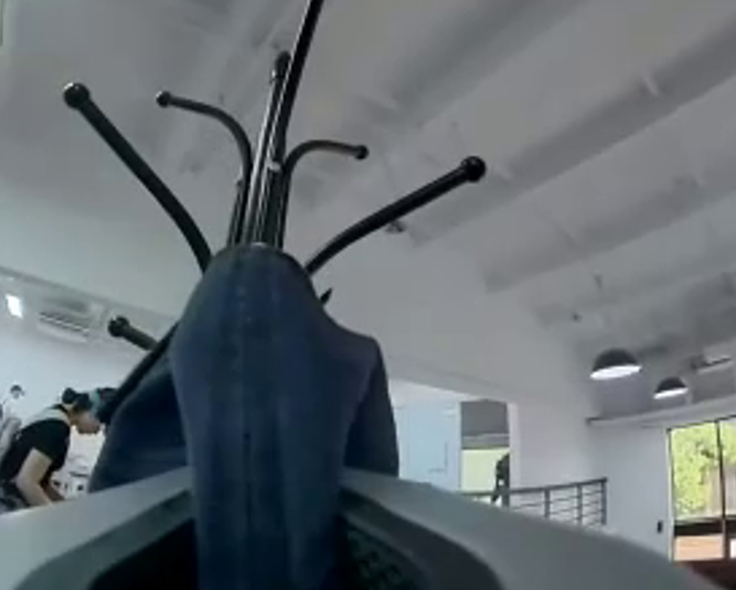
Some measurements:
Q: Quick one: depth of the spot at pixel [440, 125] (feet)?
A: Maybe 10.2 ft.
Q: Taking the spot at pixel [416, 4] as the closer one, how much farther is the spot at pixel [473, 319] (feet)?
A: That's about 9.4 ft.
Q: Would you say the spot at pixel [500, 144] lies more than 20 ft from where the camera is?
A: no
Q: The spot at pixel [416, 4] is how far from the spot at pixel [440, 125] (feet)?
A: 3.4 ft
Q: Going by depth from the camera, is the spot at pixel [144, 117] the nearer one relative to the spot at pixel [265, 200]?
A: no
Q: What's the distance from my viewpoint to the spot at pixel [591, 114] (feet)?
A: Looks like 9.8 ft.
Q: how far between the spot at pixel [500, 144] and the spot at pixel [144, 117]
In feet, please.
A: 9.5 ft
